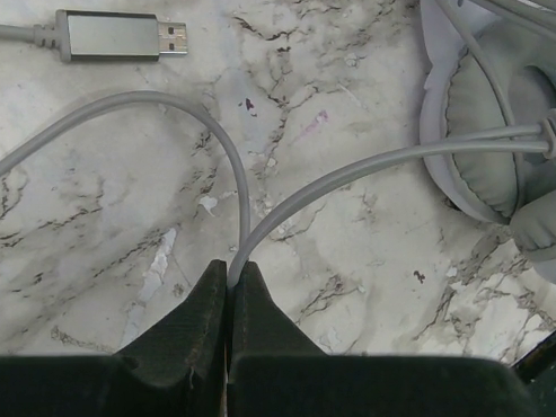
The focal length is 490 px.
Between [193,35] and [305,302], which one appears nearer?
[193,35]

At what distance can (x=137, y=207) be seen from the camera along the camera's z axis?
19.2cm

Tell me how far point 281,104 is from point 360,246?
8.3 cm

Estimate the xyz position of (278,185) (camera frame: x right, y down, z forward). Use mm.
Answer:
(0, -11, 224)

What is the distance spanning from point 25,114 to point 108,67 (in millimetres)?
35

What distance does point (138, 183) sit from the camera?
192 millimetres

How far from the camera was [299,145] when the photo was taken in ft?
0.751

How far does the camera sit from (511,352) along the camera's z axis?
1.057 ft

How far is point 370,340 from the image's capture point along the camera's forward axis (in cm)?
25.9

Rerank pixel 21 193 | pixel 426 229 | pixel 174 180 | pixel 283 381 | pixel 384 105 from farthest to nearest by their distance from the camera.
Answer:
pixel 426 229 > pixel 384 105 > pixel 174 180 > pixel 21 193 > pixel 283 381

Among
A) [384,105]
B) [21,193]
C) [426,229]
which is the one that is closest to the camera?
[21,193]

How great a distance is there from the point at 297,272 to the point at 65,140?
0.118m

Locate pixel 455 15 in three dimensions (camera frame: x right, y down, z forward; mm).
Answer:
(86, -94, 240)

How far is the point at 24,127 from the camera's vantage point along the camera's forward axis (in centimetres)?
17.0

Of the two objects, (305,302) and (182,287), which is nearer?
(182,287)

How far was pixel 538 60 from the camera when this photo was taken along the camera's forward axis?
26.2cm

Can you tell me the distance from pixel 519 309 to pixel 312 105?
0.203 m

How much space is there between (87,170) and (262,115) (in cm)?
7.9

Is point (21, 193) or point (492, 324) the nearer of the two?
point (21, 193)

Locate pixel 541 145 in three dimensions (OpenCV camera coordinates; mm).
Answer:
(100, -24, 188)

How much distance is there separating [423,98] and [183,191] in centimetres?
14.5

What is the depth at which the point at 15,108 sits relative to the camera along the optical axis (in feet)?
0.550

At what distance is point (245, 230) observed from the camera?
0.703 ft
